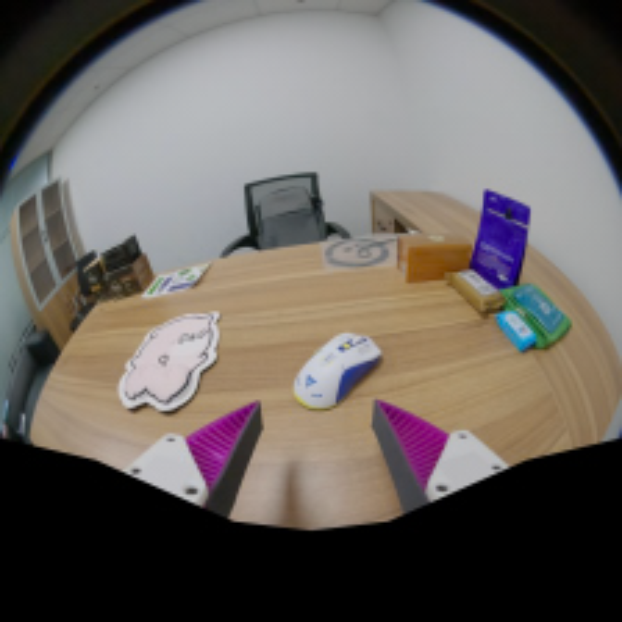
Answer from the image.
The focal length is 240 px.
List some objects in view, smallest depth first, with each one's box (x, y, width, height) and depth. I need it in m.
- white computer mouse: [294, 333, 86, 75], 0.271 m
- pink cartoon mouse pad: [119, 311, 100, 100], 0.319 m
- purple pouch: [469, 189, 61, 100], 0.354 m
- brown cardboard box: [397, 233, 75, 50], 0.414 m
- brown cardboard box: [103, 253, 50, 47], 0.574 m
- black office chair: [222, 172, 128, 86], 1.142 m

